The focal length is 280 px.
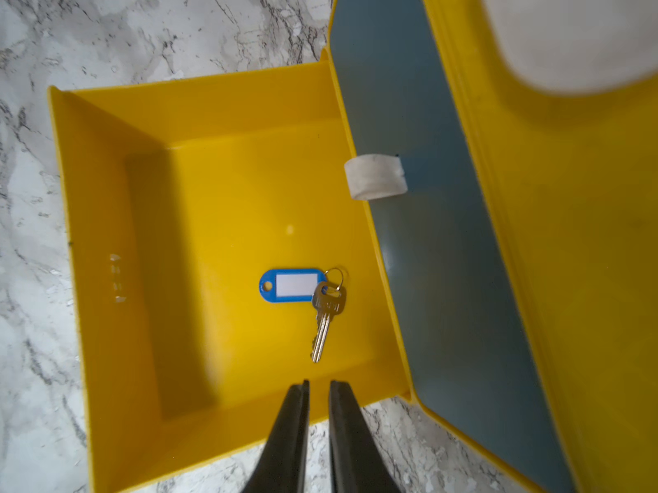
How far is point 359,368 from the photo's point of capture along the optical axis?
7.75 inches

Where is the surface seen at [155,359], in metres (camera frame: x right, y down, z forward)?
(-0.113, 0.068, 0.172)

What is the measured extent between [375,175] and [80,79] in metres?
0.237

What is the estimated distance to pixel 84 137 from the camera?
13.8 cm

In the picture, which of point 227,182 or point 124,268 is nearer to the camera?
point 124,268

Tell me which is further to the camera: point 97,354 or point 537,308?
point 97,354

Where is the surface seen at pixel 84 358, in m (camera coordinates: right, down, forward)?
(-0.099, 0.042, 0.106)

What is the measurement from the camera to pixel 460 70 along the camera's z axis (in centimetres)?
7.1

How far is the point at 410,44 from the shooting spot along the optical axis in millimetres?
89

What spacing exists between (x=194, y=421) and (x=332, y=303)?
0.113 metres

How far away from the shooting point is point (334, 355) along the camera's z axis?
7.83 inches

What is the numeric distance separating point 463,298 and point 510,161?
0.042m

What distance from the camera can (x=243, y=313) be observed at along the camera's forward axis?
0.189 metres

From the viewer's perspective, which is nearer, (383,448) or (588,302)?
(588,302)

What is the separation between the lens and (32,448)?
0.496 ft

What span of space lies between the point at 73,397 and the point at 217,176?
0.522ft

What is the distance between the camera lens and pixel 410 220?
10.9cm
